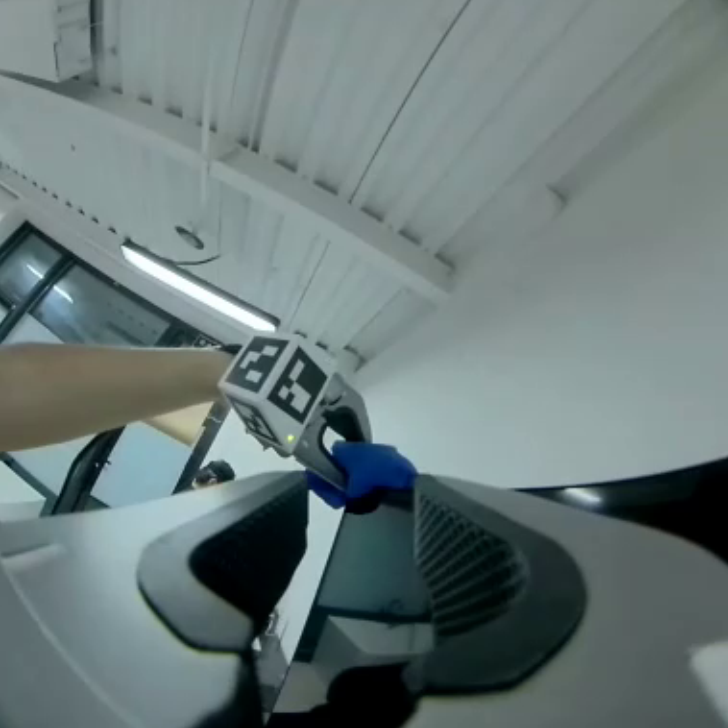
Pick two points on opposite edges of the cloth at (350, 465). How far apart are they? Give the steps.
Actual size ≈ 8.2 cm
Opposite edges: (332, 446), (381, 498)
Apparent size = sqrt((381 - 332)^2 + (498 - 446)^2) = 71 px
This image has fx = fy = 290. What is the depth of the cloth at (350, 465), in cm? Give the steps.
Depth = focal length * actual size / apparent size = 290 * 8.2 / 71 = 33.5 cm
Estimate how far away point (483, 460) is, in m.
0.808
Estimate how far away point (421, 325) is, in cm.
166.7
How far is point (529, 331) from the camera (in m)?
0.850
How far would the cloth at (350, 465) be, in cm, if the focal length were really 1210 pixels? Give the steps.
Depth = focal length * actual size / apparent size = 1210 * 8.2 / 71 = 139.7 cm
